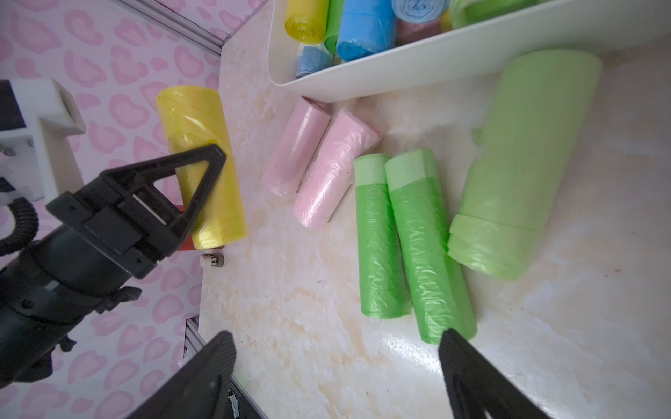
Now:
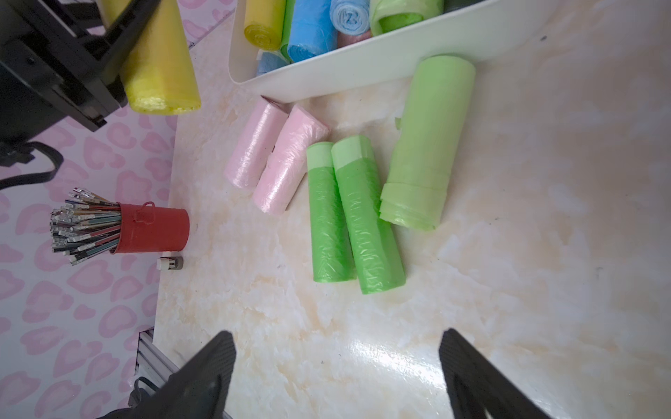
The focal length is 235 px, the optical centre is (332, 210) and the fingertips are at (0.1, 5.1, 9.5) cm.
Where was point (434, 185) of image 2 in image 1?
[528, 225]
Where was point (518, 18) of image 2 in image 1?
out of view
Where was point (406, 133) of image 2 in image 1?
[490, 154]
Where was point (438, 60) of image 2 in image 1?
[542, 57]
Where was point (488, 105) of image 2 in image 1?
[612, 113]
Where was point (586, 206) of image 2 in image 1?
out of view
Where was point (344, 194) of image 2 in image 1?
[400, 219]
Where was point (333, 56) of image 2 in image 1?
[395, 53]
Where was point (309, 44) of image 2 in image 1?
[363, 39]
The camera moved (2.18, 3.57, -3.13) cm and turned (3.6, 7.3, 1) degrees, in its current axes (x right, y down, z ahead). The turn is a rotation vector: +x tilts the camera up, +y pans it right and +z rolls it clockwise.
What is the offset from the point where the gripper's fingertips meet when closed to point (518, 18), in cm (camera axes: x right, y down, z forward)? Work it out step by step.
Match in image 1: out of view, so can't triangulate
Depth ≈ 16.1 cm
Right of the camera ≈ 12.8 cm
Down from the camera ≈ -12.3 cm
Offset = (right, down, depth) - fingertips = (12.8, -12.3, 16.1) - (0.1, 5.1, 9.5) = (12.7, -17.4, 6.6) cm
If I closed now, would that point be between the fingertips? no
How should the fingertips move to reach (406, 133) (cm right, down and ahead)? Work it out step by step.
Match in image 1: (490, 154)
Lens distortion: small
Without the rotation = (490, 154) rotated by (-3.6, -7.3, -1) degrees = (447, 171)
Parallax in x = 447 - 406 = 41 px
Pixels from centre = 447 - 332 = 115 px
Depth = (focal length * move right - pixels from centre * move ahead) / parallax = (235 * 2.18 - 115 * (-3.13)) / 41 = (512.3 - (-359.95)) / 41 = 872.25 / 41 = 21.3 cm
Right of the camera ≈ 6.7 cm
Down from the camera ≈ -6.5 cm
Offset = (right, down, depth) - fingertips = (6.7, -6.5, 21.3) - (0.1, 5.1, 9.5) = (6.6, -11.6, 11.8) cm
If I closed now, would that point be between the fingertips? no
